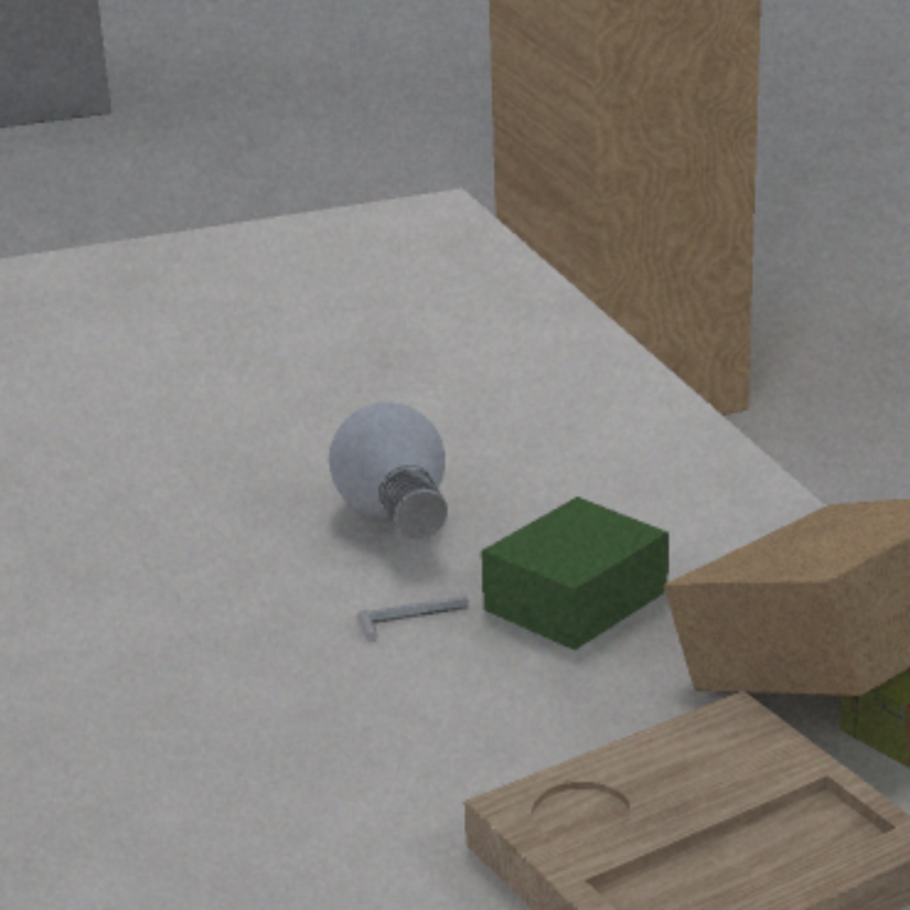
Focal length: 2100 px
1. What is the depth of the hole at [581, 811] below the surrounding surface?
~0.3 cm
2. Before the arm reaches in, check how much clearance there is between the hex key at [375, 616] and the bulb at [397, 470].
~3.9 cm
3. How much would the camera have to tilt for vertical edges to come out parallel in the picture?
~27°
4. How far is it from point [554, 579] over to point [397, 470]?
~11.3 cm
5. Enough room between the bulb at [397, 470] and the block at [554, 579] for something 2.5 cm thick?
Yes
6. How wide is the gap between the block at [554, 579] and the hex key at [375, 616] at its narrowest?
~0.6 cm
